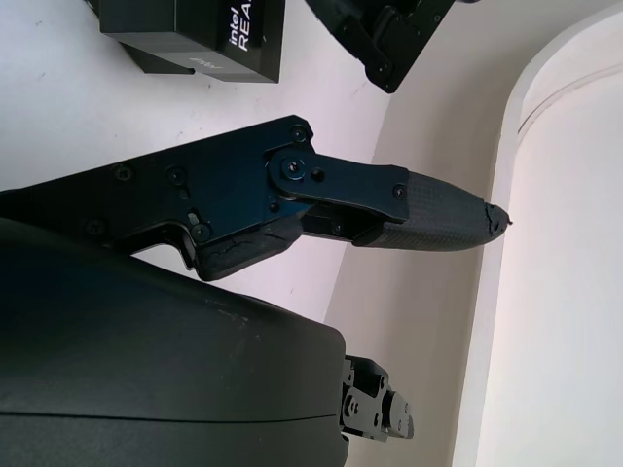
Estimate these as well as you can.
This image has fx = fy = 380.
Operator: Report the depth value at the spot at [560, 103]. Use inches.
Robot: Maybe 34.0 in.
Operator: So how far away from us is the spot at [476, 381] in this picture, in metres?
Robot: The camera is 0.608 m from the spot at [476, 381].
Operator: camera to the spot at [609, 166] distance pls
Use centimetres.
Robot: Approximately 76.9 cm.
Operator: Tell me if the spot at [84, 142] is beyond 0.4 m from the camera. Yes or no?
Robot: No
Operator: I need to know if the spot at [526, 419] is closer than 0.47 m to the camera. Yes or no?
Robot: No
